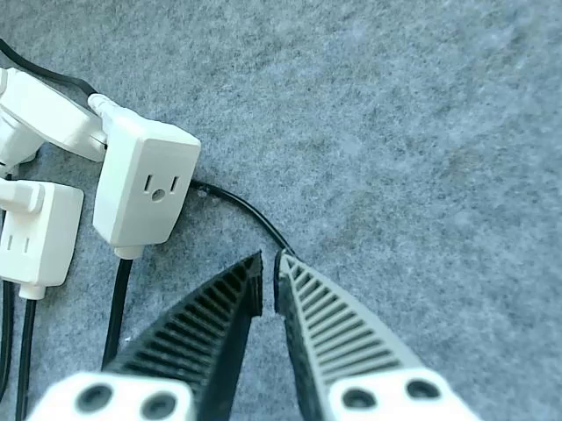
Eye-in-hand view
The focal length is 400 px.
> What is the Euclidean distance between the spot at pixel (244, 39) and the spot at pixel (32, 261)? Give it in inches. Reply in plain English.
A straight line from the spot at pixel (244, 39) to the spot at pixel (32, 261) would be 5.4 inches long.
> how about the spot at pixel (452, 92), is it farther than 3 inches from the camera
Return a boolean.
True
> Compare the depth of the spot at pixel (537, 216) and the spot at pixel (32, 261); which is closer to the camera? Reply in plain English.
In the comparison between the spot at pixel (537, 216) and the spot at pixel (32, 261), the closer to the camera is the spot at pixel (537, 216).
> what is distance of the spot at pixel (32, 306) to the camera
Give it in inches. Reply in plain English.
The spot at pixel (32, 306) is at a depth of 7.6 inches.
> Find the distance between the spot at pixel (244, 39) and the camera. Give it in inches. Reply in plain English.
The camera is separated from the spot at pixel (244, 39) by 7.0 inches.
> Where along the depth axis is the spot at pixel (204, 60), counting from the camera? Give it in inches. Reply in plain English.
The spot at pixel (204, 60) sits 7.2 inches from the camera.
